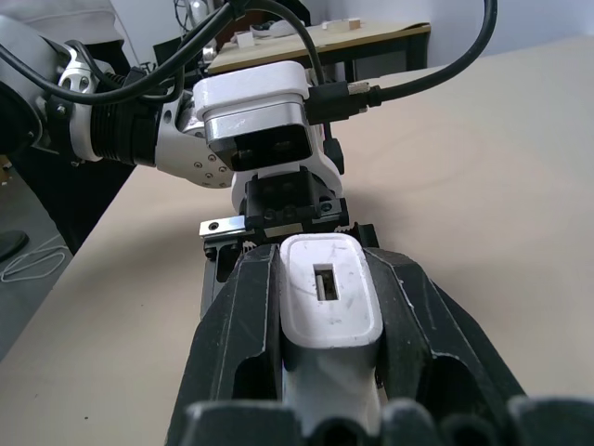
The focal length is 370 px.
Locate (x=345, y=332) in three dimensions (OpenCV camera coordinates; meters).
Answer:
(0.011, 0.023, 0.075)

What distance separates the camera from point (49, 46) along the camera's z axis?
237 mm

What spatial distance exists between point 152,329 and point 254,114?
14.6cm

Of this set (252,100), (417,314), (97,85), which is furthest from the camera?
(97,85)

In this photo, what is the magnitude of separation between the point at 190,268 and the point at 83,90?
0.445ft

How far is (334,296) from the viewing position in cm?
8.5

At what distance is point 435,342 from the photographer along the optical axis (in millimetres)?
61

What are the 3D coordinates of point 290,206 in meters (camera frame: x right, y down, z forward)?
(-0.001, -0.007, 0.181)

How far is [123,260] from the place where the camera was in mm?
295

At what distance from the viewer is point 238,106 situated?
0.148m

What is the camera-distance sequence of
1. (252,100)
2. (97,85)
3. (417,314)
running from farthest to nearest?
1. (97,85)
2. (252,100)
3. (417,314)

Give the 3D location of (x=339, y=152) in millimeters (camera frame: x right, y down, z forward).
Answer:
(30, -45, 238)

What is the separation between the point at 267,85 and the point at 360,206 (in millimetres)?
172

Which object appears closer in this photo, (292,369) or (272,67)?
(292,369)

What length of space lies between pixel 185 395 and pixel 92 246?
31.1 centimetres

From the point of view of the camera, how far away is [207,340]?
0.203 feet

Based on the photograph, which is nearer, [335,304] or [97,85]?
[335,304]

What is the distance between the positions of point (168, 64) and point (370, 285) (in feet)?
0.415

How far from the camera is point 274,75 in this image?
0.490 feet

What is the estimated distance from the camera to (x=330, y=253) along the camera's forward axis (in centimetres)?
9.6

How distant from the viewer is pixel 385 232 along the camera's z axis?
0.265m

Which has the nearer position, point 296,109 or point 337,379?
point 337,379

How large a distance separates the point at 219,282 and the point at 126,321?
0.085m
